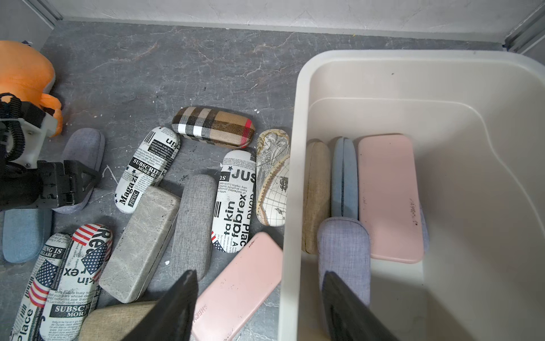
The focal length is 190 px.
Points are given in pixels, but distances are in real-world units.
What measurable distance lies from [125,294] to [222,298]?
5.78 inches

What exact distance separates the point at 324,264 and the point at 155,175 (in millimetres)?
303

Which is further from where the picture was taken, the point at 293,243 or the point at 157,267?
the point at 157,267

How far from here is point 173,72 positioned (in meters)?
0.44

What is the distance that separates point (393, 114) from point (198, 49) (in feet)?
1.42

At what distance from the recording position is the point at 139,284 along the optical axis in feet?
0.95

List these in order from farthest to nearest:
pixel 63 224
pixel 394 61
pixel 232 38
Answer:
pixel 232 38, pixel 63 224, pixel 394 61

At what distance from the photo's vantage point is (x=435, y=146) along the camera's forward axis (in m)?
0.27

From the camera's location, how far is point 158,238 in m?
0.30

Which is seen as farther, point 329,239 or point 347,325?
point 329,239

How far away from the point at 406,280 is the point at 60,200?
0.53 m

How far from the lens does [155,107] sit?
0.42 m

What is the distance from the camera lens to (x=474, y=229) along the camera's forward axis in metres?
0.21

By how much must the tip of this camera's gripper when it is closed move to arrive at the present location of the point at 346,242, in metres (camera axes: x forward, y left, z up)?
(0.125, -0.097, -0.027)

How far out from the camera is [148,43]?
18.96 inches

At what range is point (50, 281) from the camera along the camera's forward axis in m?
0.29

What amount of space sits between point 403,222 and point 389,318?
0.437 ft

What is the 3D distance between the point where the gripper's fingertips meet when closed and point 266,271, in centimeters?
19.5

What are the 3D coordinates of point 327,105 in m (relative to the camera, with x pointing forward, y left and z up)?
(0.250, -0.085, 0.080)

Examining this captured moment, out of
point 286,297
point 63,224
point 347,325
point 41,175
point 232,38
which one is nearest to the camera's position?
point 347,325

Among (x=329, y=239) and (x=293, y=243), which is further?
(x=329, y=239)

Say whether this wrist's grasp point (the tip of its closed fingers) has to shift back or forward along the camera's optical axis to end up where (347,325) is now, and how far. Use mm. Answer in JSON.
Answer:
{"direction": "back", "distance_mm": 25}

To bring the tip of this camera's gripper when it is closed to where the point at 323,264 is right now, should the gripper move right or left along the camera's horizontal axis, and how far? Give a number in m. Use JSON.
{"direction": "right", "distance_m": 0.073}

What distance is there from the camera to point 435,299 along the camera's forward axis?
25.1 cm

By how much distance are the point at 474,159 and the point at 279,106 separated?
0.951 feet

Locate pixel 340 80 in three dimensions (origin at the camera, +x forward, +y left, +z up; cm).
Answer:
(21.6, -8.8, 9.5)

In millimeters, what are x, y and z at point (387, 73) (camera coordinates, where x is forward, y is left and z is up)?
(200, -132, 96)
